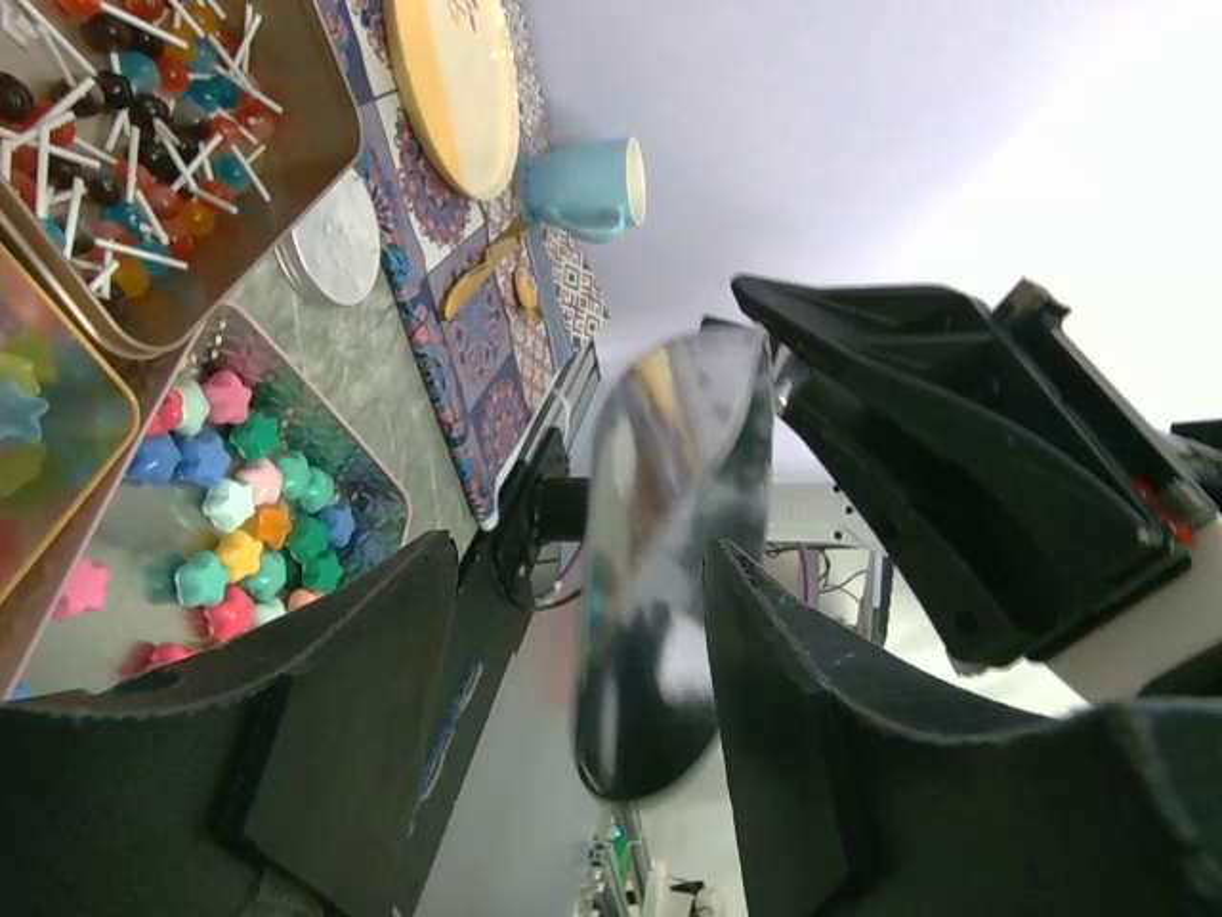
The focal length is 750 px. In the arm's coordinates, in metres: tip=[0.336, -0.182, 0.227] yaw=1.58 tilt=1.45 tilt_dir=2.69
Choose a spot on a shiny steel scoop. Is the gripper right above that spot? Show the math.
Shiny steel scoop: at (684, 425)
Where the gripper would land: (578, 552)
Offset right in the image ~ 0.006 m
Offset up in the image ~ 0.027 m
Image right, in the arm's axes = (cos(yaw), sin(yaw)) = (cos(1.58), sin(1.58)) = (-0.009, 1.000)
Image up, in the arm's axes = (-sin(yaw), cos(yaw)) = (-1.000, -0.009)
Move = offset right * image right + offset up * image up = 0.006 * (-0.009, 1.000) + 0.027 * (-1.000, -0.009) = (-0.027, 0.006) m
New position = tip + move = (0.336, -0.182) + (-0.027, 0.006) = (0.309, -0.176) m
Distance to move = sqrt((-0.027)**2 + 0.006**2) = 0.028 m
Lined up (within 0.02 m)? 0.028 >= 0.02, so no
